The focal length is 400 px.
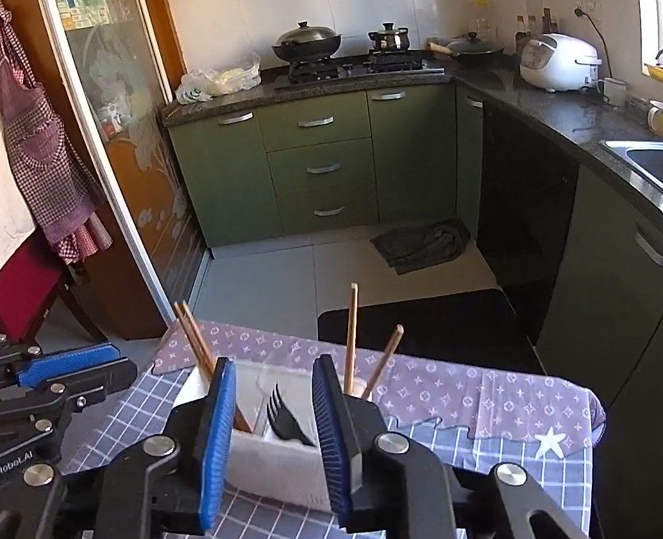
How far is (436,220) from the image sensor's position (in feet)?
6.354

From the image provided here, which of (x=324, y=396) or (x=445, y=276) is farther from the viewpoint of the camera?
(x=445, y=276)

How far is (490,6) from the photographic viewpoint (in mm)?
1625

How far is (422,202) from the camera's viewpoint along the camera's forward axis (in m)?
1.862

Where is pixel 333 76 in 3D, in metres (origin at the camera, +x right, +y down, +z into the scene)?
(0.031, -0.841, 1.585)

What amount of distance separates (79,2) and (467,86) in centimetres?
143.9

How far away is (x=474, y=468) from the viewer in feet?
1.150

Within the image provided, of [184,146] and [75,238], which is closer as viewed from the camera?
[75,238]

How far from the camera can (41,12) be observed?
0.698m

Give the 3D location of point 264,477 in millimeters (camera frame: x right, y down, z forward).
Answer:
(-51, 176, 298)

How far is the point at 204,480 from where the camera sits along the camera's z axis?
0.069 meters

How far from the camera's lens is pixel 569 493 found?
0.992 feet

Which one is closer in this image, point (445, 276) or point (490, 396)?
point (490, 396)

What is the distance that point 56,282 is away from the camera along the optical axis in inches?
50.24

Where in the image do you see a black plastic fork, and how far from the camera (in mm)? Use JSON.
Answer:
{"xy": [285, 418], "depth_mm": 273}

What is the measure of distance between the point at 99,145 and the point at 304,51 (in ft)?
3.229

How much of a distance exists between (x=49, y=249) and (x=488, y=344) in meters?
1.687

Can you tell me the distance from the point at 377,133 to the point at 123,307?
1288 millimetres
